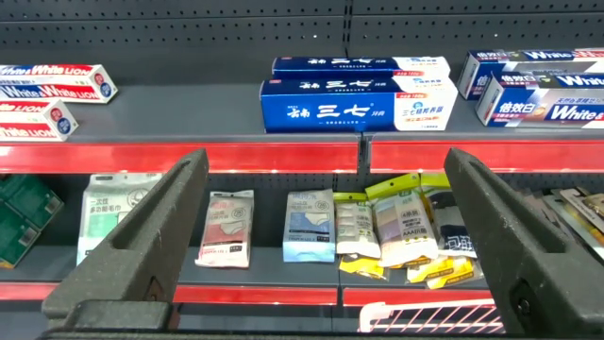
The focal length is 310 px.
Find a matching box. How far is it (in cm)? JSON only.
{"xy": [538, 99], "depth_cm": 37.0}
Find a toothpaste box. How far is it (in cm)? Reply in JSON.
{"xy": [72, 83], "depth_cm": 43.7}
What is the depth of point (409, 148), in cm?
37.7
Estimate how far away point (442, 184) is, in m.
0.774
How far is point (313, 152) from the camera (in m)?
0.383
